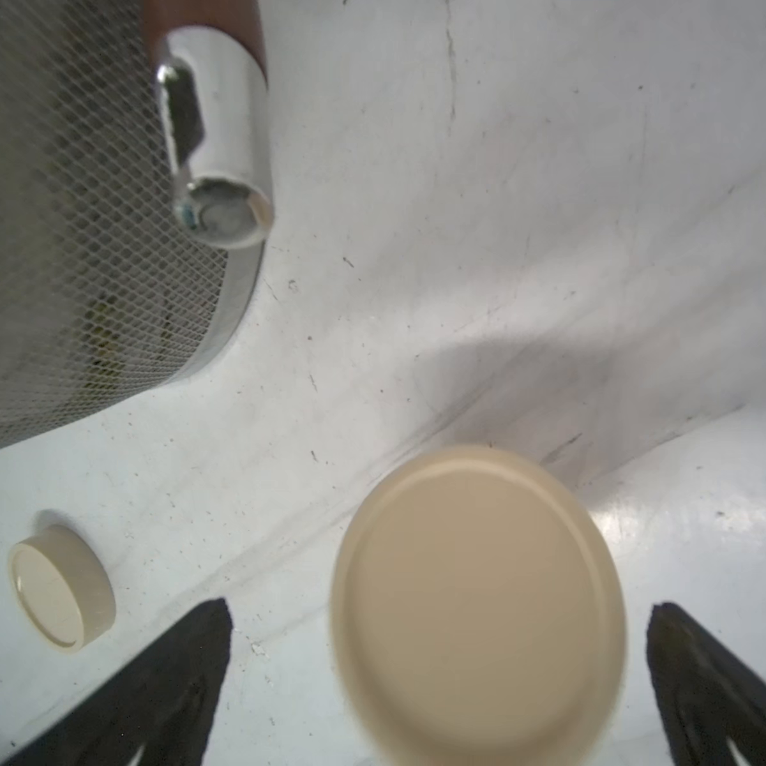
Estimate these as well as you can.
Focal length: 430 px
Query: gripper pushed 10 centimeters where it points... still short of the wooden handle at pixel (248, 30)? Write 1 for yes and 0 for no.
Result: 0
Query: What is the remaining forward travel for the fingers to reach the beige lid at pixel (66, 597)?
Result: 13.1 centimeters
Query: The beige lid at pixel (66, 597) on the left side of the tool? Write 1 for yes and 0 for no.
Result: 1
